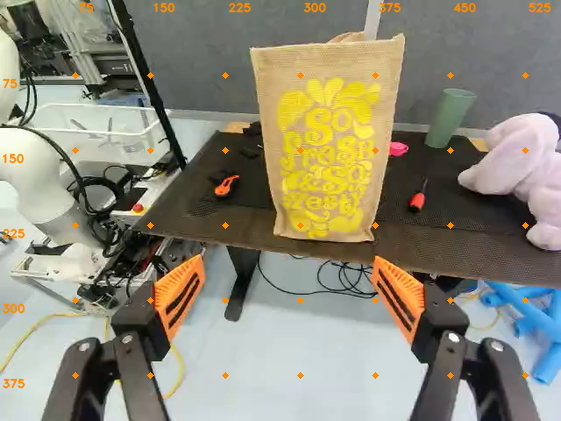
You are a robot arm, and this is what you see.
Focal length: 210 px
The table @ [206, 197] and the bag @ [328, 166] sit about 366 millimeters from each other.
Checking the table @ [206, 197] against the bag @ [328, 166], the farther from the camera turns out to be the table.
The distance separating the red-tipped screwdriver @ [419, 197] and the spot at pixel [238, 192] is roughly 468 millimeters.
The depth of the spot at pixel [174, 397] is 747 millimeters.
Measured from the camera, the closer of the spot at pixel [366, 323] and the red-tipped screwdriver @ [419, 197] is the red-tipped screwdriver @ [419, 197].
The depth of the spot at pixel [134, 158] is 730 millimeters.
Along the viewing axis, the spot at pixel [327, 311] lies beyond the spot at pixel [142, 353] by 868 millimeters.
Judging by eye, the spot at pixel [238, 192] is 581 millimeters from the camera.
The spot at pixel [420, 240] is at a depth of 463 millimeters.
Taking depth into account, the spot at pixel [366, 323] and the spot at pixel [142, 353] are 1011 millimeters apart.
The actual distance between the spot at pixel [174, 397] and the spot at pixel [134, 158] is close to 870 millimeters.
